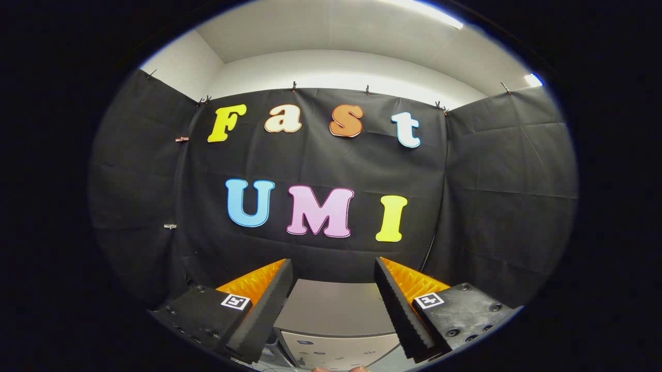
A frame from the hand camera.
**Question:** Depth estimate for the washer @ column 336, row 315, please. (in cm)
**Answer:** ~35.0 cm.

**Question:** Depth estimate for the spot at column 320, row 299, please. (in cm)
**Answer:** ~43.1 cm.

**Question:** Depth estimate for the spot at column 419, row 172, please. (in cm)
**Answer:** ~93.0 cm.

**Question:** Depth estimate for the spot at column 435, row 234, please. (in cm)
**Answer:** ~92.1 cm.

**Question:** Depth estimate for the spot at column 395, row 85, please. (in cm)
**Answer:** ~97.2 cm.

